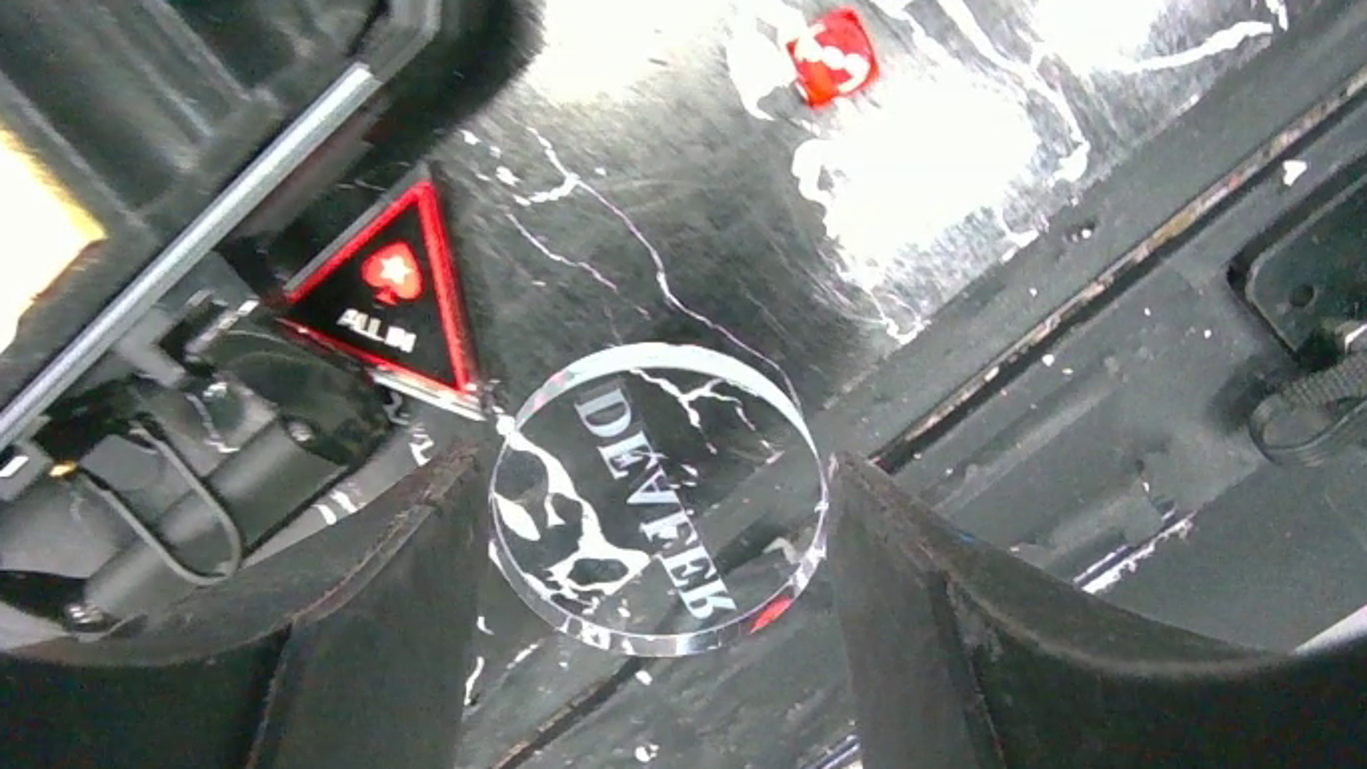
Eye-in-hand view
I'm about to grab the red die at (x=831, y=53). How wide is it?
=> 1.7 cm
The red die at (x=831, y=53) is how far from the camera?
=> 19.3 cm
